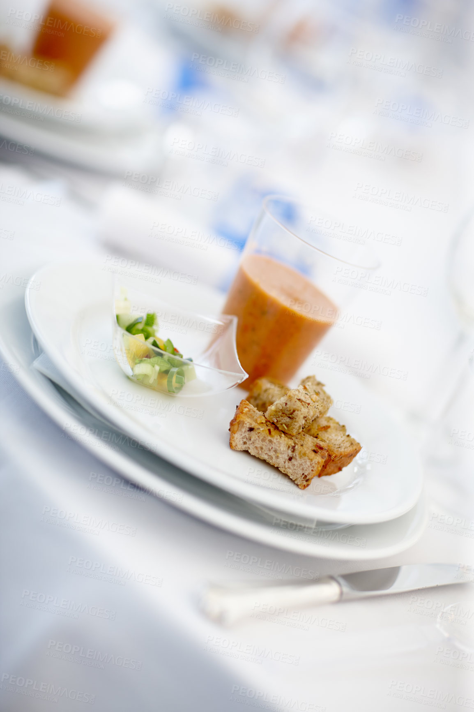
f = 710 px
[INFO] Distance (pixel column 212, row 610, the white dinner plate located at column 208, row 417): 0.112m
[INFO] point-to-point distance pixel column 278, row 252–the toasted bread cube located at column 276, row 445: 0.155m
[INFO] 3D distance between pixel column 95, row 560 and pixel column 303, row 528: 0.092m
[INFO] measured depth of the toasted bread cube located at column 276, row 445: 0.337m
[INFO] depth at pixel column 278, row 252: 0.449m
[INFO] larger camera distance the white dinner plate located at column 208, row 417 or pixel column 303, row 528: the white dinner plate located at column 208, row 417
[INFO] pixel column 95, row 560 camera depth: 0.277m
